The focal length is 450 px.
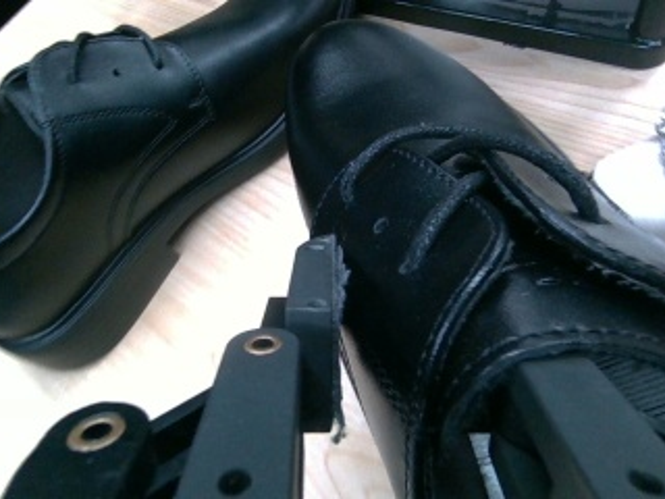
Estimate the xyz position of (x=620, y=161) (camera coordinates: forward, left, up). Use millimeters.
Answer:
(172, -112, 34)

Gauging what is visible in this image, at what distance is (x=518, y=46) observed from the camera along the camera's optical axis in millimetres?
248

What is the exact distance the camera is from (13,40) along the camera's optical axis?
445 mm

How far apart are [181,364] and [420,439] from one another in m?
0.182

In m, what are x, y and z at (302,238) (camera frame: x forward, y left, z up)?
(0.238, 0.016, 0.006)

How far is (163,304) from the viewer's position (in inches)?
9.78

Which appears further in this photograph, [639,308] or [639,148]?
[639,148]

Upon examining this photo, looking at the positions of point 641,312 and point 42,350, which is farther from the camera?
point 42,350

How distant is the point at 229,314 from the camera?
0.232 m

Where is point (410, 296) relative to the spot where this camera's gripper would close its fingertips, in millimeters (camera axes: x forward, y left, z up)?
(-30, -4, -2)

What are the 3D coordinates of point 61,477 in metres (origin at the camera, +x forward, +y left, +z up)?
(0.051, 0.030, -0.026)

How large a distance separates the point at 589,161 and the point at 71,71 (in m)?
0.230

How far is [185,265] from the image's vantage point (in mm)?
255

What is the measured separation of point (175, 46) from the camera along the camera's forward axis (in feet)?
0.706

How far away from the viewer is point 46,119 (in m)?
0.178

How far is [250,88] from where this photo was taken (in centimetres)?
23.3

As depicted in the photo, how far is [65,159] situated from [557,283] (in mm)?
185

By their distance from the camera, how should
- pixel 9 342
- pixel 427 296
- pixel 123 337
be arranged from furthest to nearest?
pixel 123 337, pixel 9 342, pixel 427 296

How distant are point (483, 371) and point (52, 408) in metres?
0.255

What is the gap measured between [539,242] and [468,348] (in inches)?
1.00

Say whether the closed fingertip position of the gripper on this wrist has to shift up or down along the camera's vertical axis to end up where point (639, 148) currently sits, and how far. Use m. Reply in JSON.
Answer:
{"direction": "up", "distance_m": 0.045}

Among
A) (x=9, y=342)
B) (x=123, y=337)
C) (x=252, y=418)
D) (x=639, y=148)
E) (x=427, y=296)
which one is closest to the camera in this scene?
(x=252, y=418)

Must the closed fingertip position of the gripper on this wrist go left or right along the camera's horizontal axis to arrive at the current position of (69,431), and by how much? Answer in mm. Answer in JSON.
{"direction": "left", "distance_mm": 44}

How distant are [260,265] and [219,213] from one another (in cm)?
4.8

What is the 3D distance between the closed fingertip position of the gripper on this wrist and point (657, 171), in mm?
123

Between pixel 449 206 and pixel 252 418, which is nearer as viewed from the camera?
pixel 252 418

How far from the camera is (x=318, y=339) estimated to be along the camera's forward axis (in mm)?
77
